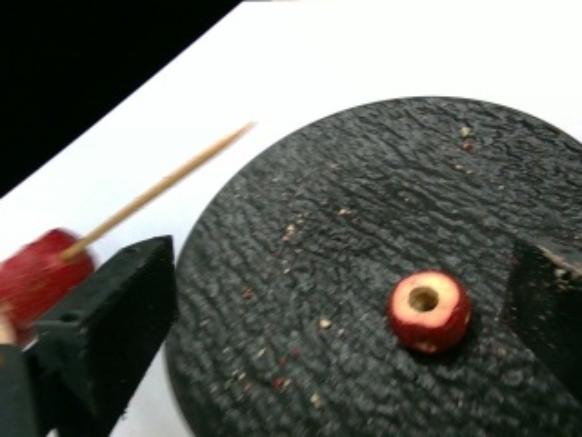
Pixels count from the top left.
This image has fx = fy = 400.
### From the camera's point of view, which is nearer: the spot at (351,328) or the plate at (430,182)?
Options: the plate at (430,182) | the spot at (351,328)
the spot at (351,328)

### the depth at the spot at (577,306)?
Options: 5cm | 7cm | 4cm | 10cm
7cm

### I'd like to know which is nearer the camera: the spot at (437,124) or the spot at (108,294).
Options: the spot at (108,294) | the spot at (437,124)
the spot at (108,294)

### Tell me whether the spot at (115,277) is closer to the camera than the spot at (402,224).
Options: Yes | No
Yes

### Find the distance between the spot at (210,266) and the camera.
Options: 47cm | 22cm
22cm

